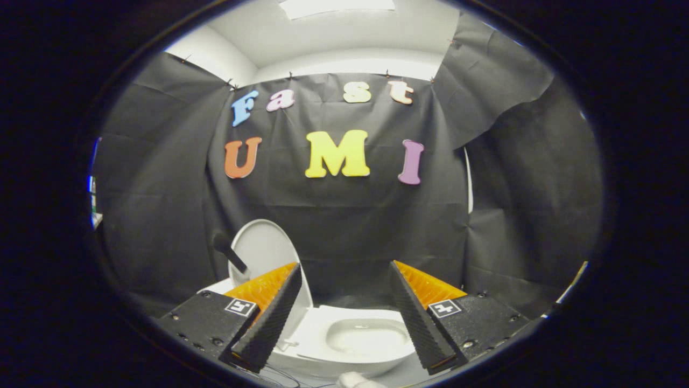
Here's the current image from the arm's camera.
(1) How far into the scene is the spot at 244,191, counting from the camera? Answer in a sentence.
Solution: Relative to the camera, the spot at 244,191 sits at a depth of 42.7 inches.
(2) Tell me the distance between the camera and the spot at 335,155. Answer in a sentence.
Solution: Relative to the camera, the spot at 335,155 sits at a depth of 41.1 inches.
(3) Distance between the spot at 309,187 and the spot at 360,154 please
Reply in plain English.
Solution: Straight-line distance, the spot at 309,187 to the spot at 360,154: 15.6 inches.
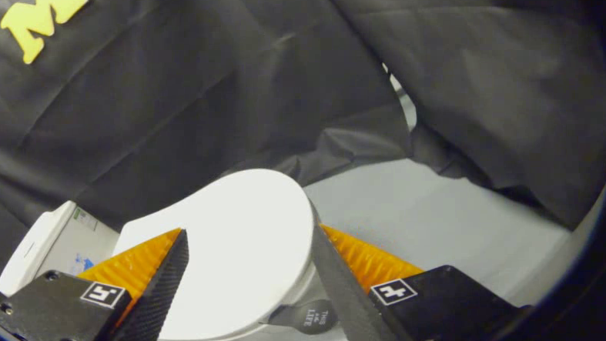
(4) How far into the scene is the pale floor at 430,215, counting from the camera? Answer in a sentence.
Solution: Relative to the camera, the pale floor at 430,215 sits at a depth of 27.5 inches.
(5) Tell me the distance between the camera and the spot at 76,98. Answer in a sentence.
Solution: Relative to the camera, the spot at 76,98 sits at a depth of 23.3 inches.
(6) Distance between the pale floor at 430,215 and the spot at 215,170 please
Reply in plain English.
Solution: Straight-line distance, the pale floor at 430,215 to the spot at 215,170: 34.4 inches.
